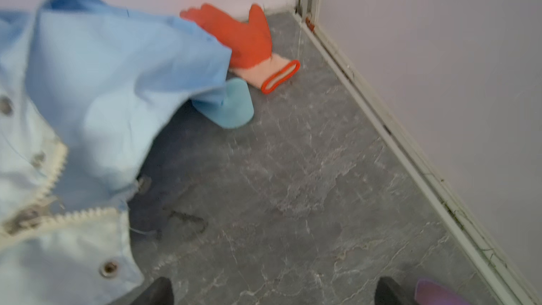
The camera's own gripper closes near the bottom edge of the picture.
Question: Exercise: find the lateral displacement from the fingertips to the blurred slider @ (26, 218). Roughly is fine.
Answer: 14 cm left

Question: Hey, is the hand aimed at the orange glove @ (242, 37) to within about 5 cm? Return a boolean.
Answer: False

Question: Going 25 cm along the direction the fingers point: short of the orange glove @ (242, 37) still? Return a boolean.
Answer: True

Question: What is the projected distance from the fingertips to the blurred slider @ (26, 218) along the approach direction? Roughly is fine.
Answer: About 5 cm

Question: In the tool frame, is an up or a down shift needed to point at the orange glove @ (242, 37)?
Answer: Up

